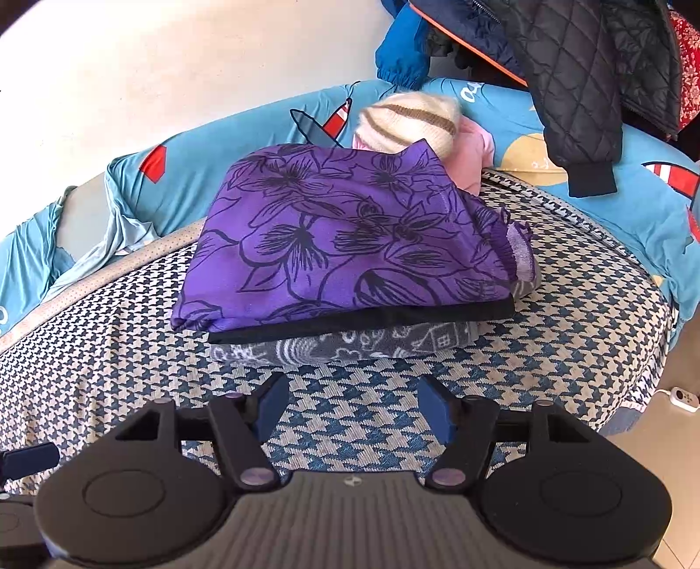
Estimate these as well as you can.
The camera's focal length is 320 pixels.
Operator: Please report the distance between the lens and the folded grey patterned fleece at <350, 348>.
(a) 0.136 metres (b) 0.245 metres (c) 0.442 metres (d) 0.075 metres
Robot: (b) 0.245 metres
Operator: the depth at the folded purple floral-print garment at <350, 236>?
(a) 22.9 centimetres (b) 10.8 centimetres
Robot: (a) 22.9 centimetres
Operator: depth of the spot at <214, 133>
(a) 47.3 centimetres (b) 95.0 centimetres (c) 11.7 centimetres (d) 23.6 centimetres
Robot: (a) 47.3 centimetres
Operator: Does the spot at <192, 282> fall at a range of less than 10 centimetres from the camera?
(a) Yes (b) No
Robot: (b) No
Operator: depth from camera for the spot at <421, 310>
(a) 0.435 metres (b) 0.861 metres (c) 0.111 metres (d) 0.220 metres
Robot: (d) 0.220 metres
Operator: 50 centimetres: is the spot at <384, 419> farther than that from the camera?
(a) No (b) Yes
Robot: (a) No
